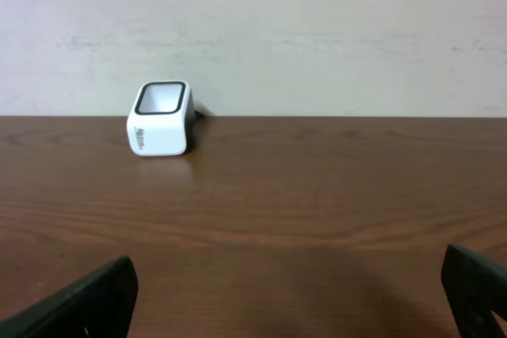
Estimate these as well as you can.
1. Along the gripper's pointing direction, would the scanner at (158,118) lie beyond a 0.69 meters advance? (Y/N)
N
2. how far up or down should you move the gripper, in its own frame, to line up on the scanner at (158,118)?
down by 0.050 meters
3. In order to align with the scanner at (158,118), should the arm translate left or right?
left
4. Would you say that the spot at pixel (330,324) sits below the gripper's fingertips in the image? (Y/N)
Y
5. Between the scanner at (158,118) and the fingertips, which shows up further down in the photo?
the fingertips
